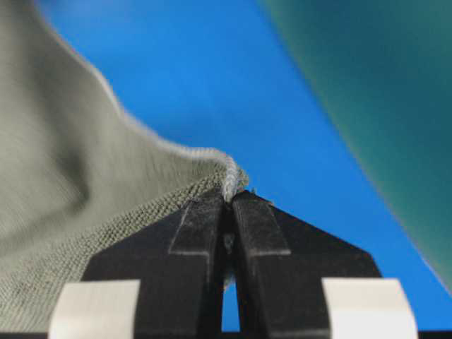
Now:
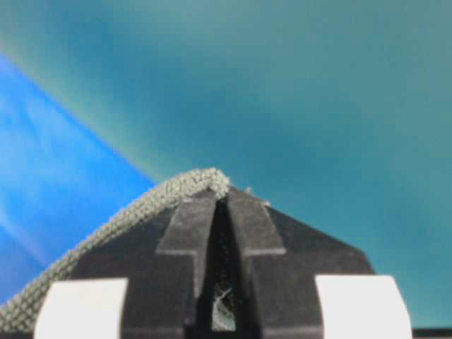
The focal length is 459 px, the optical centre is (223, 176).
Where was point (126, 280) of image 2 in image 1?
on the gripper
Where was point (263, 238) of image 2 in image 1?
on the gripper
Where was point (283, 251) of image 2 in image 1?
on the gripper
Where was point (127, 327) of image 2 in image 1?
on the gripper
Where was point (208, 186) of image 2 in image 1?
moved
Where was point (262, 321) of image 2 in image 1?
on the gripper
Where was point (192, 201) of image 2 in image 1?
moved
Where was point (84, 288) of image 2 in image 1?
on the gripper
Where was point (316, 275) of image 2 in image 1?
on the gripper
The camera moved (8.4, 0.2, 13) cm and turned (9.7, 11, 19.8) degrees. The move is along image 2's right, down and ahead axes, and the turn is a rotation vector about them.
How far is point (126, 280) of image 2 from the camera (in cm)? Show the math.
Same point in image 1: it moves with the camera, so can't triangulate
Depth by eye ≈ 7.9 cm
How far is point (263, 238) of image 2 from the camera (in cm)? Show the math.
Same point in image 1: it moves with the camera, so can't triangulate
Depth by eye ≈ 9.9 cm
